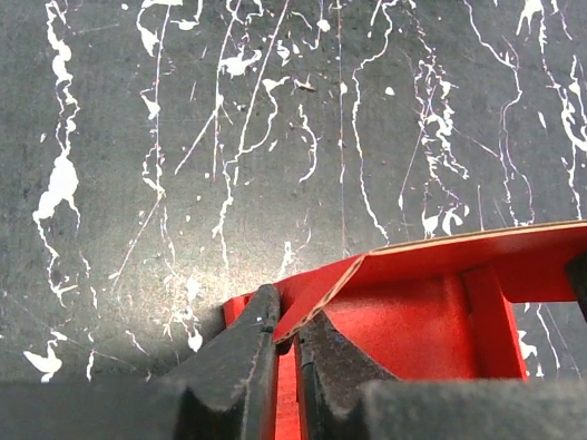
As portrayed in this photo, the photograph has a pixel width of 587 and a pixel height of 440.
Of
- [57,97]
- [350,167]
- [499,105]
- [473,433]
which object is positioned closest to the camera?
[473,433]

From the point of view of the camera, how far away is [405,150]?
25.4 centimetres

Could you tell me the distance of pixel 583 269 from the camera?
166 millimetres

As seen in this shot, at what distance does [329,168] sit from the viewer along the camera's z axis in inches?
9.34

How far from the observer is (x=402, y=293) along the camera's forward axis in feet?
0.702

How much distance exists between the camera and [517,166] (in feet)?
0.900

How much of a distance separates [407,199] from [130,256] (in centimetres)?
13.6

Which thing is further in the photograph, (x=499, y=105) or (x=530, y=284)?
(x=499, y=105)

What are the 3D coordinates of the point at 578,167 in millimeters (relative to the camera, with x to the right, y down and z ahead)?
(171, -31, 289)

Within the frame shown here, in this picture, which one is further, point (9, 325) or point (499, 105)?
point (499, 105)

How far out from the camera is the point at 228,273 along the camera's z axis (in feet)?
0.688

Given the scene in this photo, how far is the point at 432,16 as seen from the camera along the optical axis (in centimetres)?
28.2

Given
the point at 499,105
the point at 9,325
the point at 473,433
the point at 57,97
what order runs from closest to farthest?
the point at 473,433
the point at 9,325
the point at 57,97
the point at 499,105

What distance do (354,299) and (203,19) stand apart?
151mm

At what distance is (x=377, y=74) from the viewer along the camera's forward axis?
0.853ft

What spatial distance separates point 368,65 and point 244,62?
6.7cm

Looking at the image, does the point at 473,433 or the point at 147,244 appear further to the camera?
the point at 147,244

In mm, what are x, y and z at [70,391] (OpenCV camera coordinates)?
(-16, 12, 33)

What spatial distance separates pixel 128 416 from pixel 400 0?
29.0 cm

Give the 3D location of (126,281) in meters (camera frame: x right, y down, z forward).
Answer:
(-0.068, 0.025, 0.196)

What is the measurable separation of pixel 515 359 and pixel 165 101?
190 millimetres

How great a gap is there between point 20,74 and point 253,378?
186 mm

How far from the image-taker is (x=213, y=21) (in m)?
0.238
